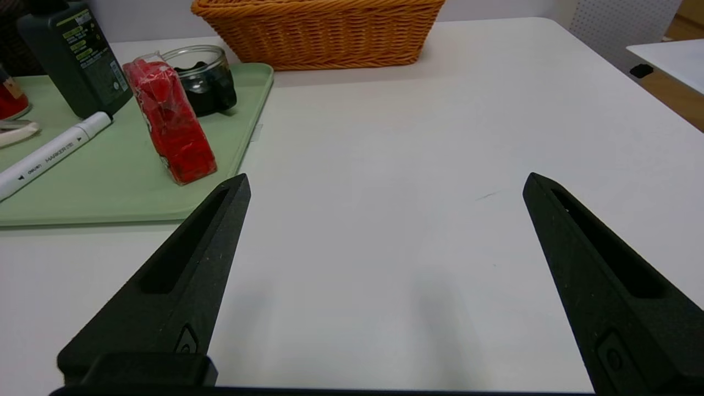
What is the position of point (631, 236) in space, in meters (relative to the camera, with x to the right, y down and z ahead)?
(0.169, 0.021, 0.218)

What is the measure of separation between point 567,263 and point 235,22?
1.346ft

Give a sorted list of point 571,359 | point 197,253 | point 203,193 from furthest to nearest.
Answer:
point 203,193 > point 571,359 > point 197,253

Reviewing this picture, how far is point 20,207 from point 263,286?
0.22 metres

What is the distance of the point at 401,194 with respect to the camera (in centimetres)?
25.7

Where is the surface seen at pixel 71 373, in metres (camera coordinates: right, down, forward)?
(-0.050, 0.030, 0.062)

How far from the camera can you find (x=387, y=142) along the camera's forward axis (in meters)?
0.31

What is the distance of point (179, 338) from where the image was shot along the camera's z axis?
0.07 metres

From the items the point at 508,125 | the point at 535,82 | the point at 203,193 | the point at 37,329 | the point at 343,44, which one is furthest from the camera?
the point at 343,44

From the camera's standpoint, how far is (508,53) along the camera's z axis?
0.46m

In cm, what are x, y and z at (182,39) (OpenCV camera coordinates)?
(-28.1, -26.4, 57.7)

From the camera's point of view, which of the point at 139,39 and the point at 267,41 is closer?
the point at 267,41

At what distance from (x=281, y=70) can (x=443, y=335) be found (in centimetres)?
39.0

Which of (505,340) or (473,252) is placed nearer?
(505,340)

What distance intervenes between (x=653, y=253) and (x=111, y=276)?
0.32m

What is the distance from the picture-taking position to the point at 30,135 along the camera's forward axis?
35.8 cm

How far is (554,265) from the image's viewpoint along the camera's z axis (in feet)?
0.35

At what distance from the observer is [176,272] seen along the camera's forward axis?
89 mm

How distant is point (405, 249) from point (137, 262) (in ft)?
0.55

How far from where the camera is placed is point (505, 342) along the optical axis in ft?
0.56

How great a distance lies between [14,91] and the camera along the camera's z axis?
15.25 inches

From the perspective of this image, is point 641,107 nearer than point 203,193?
No

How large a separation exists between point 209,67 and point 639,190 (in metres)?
0.37
